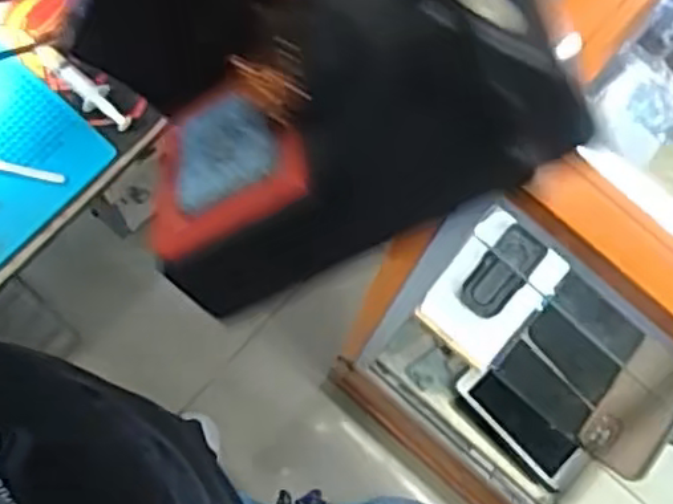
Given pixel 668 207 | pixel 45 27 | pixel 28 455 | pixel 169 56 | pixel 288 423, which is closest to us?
pixel 169 56

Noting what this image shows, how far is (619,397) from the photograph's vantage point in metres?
0.953

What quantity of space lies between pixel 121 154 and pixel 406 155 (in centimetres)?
69.1

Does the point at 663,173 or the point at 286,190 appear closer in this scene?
the point at 286,190

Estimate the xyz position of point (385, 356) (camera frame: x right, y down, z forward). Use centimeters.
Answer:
(6.9, 14.6, 121.4)

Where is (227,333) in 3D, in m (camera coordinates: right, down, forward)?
(-0.194, 0.145, 1.533)

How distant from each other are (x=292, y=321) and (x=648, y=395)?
2.288ft

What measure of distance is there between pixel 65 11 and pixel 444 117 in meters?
0.746

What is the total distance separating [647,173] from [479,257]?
1.571 ft

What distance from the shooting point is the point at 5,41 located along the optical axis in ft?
2.921

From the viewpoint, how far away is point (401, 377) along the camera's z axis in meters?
1.207

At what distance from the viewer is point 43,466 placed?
0.418 m

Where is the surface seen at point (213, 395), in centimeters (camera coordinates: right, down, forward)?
(-21.8, 25.4, 151.3)

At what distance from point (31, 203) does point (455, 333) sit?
46.5 centimetres

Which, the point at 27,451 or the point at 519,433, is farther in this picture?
the point at 519,433

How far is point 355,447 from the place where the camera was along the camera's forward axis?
57.28 inches

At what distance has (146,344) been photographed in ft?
5.004

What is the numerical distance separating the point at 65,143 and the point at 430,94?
710 mm

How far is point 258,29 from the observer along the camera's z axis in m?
0.248

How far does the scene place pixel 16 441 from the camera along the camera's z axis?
410 mm

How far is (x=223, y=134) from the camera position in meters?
0.259

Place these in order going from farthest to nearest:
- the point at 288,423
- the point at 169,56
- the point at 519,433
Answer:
the point at 288,423 > the point at 519,433 > the point at 169,56
